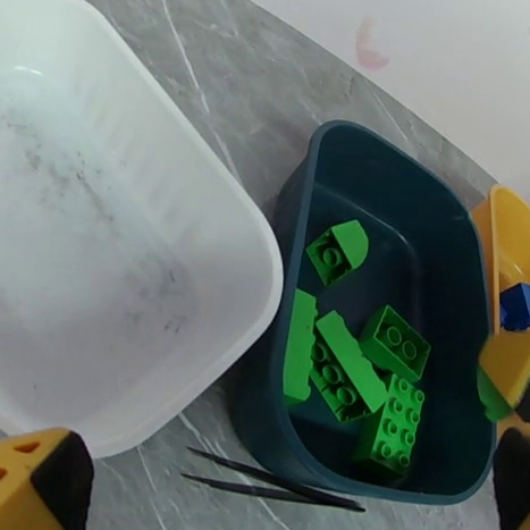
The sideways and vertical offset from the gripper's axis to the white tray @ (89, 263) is 11.4 centimetres left and 4.4 centimetres down.
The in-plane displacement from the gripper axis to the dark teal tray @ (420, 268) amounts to 10.2 centimetres right and 12.6 centimetres down.
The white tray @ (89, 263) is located 19.0 centimetres from the end effector's fingertips.
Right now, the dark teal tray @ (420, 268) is 31.6 centimetres from the gripper tips.
